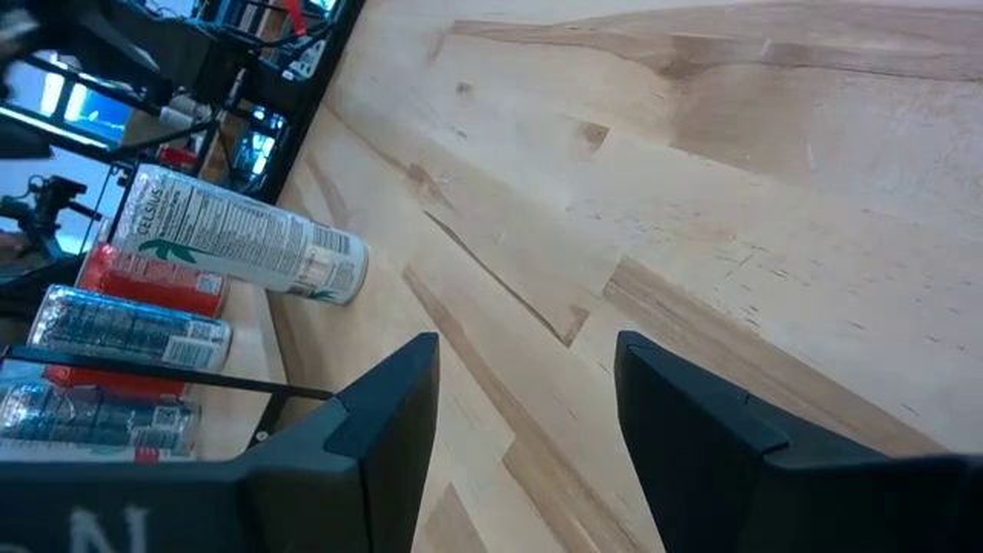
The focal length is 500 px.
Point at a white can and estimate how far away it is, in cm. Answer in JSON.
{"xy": [192, 225], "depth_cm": 29.8}
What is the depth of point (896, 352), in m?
0.12
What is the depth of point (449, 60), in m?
0.38
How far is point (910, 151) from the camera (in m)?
0.13
